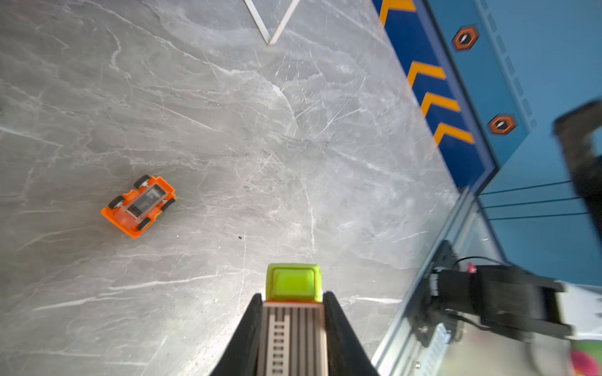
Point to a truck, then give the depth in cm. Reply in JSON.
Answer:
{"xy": [293, 283], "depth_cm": 9.7}

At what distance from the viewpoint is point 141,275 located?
183 millimetres

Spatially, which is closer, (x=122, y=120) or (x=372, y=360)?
(x=122, y=120)

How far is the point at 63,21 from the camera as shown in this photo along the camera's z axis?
188 mm

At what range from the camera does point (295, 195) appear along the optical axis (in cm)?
28.1

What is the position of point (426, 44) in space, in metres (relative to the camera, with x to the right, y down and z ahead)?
(0.323, -0.316, 0.510)

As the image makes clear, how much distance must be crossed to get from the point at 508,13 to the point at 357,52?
29.2 centimetres

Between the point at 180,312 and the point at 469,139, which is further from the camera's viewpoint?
the point at 469,139

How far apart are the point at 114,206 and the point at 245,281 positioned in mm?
136

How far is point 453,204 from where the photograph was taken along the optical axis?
20.08 inches

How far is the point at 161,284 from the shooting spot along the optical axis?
0.621 feet

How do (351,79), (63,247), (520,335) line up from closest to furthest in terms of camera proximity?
(63,247) → (520,335) → (351,79)

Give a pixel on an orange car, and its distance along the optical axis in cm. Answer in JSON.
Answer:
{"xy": [138, 206], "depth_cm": 16.7}

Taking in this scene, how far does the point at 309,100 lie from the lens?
0.33 metres

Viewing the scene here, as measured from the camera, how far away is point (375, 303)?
0.32 meters

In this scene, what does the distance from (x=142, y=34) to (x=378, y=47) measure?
1.457 ft

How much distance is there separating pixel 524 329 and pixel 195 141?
45.6cm

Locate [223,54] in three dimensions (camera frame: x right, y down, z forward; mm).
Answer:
(-88, -153, 265)

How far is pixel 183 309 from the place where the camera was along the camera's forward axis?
19.4 cm
